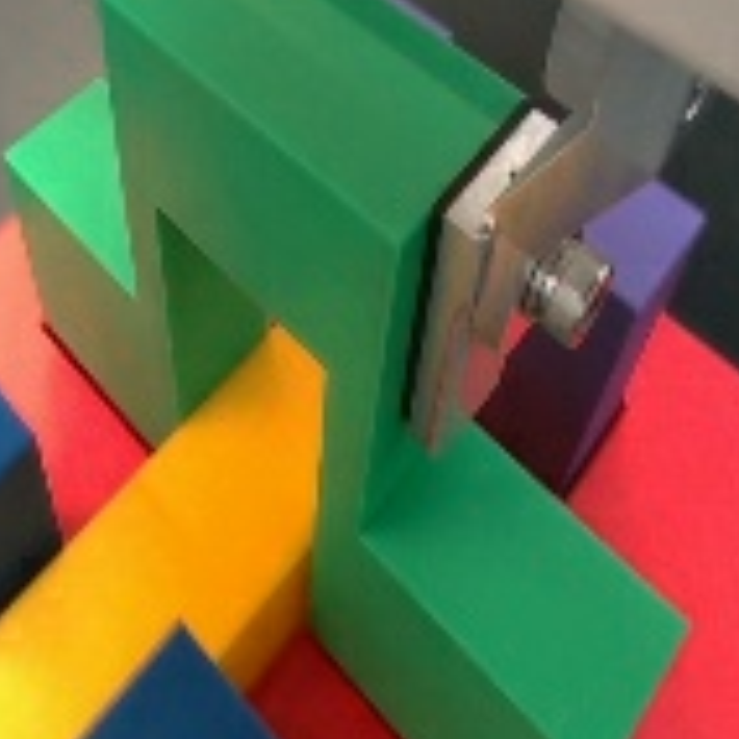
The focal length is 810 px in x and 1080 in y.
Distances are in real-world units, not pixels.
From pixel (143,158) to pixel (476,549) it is 8.0 centimeters.
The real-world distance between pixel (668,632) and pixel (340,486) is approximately 5.9 centimeters.
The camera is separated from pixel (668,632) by 14.6 centimeters.
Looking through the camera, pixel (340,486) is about 14.5 centimeters away.
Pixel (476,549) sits 15.0 centimeters from the camera.
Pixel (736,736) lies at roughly 19.4 centimeters from the camera.
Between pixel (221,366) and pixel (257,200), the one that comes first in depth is pixel (257,200).
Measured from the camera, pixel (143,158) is 14.1 centimeters away.
